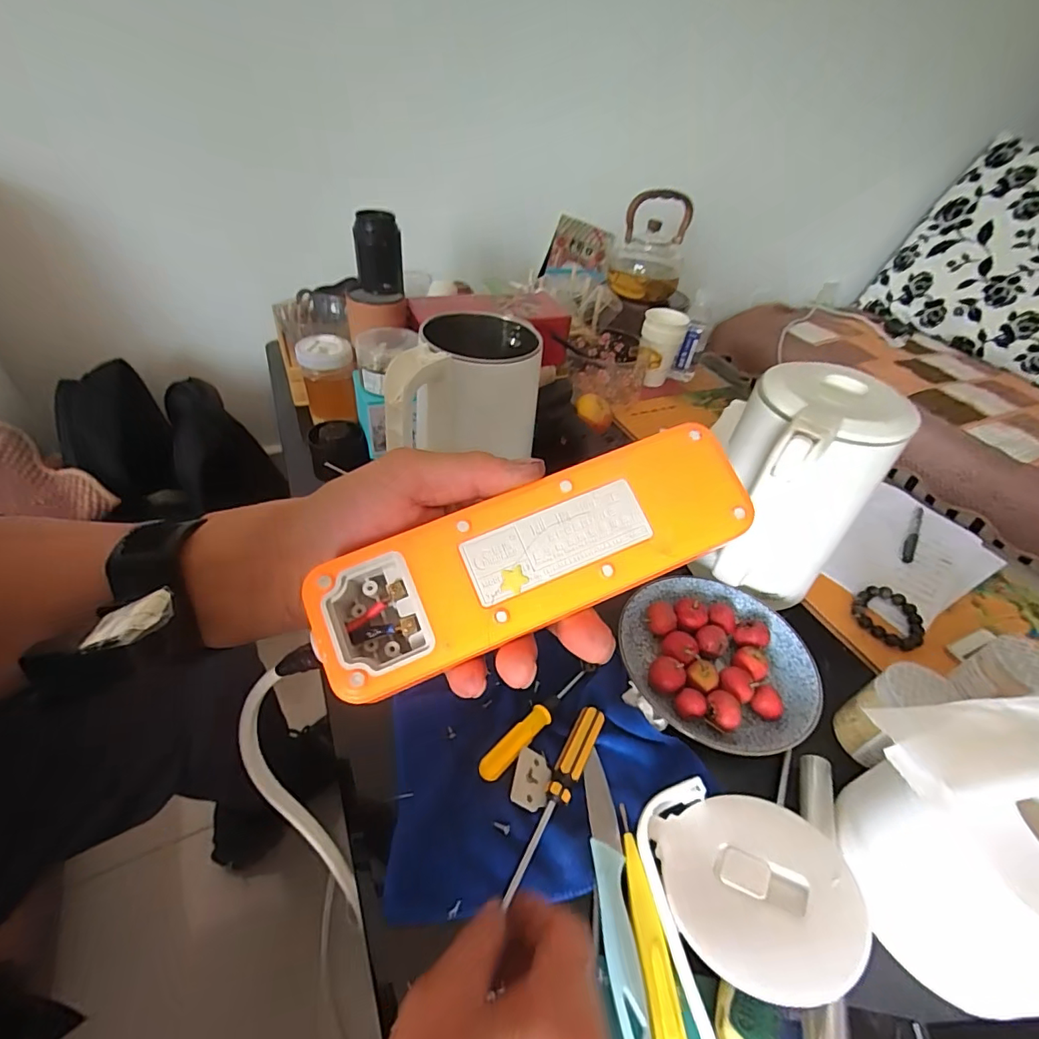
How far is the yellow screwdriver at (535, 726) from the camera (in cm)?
40.9
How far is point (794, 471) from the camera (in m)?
0.416
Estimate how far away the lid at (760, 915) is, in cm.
32.1
